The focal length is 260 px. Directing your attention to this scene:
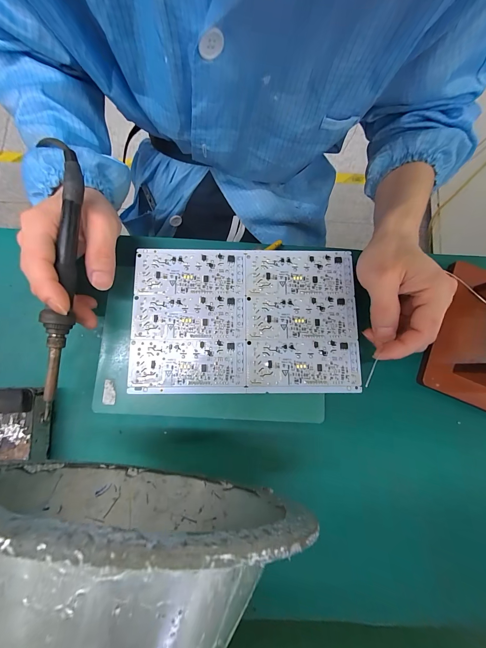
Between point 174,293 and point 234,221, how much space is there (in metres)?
0.218

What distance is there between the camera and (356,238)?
109.4cm

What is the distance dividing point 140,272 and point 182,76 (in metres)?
0.176

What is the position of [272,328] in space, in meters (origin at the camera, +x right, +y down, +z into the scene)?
(0.027, 0.004, 0.245)

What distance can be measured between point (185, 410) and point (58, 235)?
18.0 cm

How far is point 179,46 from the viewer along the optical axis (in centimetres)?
20.6

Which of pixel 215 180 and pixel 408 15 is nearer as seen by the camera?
pixel 408 15

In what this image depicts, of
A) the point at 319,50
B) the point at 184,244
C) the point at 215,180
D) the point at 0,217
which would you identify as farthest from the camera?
the point at 0,217

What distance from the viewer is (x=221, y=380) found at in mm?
235

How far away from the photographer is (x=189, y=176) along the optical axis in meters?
0.392

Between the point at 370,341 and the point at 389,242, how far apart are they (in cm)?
8.8

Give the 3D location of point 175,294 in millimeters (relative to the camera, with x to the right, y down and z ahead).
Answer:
(-64, -28, 248)

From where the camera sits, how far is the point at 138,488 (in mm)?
198

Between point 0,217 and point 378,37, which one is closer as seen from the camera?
point 378,37

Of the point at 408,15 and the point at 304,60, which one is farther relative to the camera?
the point at 304,60

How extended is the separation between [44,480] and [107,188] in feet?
0.835

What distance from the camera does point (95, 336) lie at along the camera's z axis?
26.2 centimetres

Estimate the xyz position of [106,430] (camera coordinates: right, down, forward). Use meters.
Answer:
(-0.130, 0.101, 0.249)

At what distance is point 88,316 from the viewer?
0.226 m

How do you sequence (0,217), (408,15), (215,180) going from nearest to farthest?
(408,15) < (215,180) < (0,217)

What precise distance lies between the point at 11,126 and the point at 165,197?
1236 millimetres

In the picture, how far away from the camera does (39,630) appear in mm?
73

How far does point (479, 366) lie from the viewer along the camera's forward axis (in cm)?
23.7
